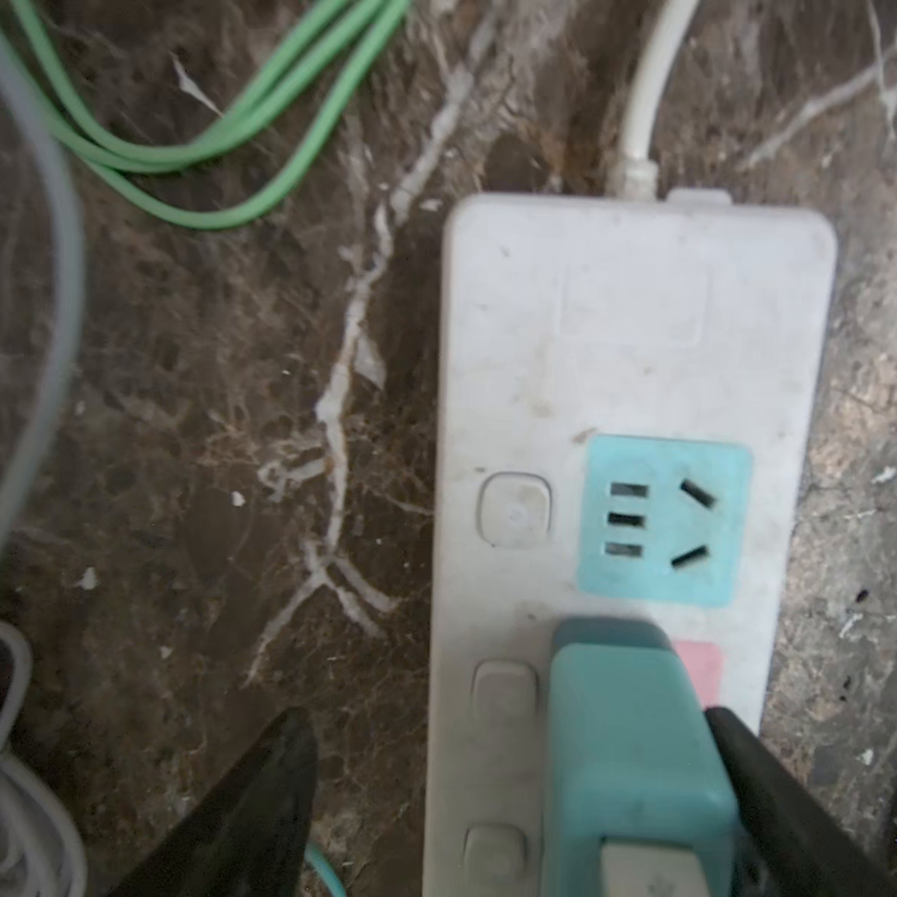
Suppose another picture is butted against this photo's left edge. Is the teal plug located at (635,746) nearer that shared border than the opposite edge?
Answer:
No.
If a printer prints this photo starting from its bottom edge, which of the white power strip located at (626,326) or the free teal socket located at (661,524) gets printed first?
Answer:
The free teal socket.
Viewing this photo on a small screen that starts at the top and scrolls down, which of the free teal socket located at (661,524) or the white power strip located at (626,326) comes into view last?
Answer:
The free teal socket.
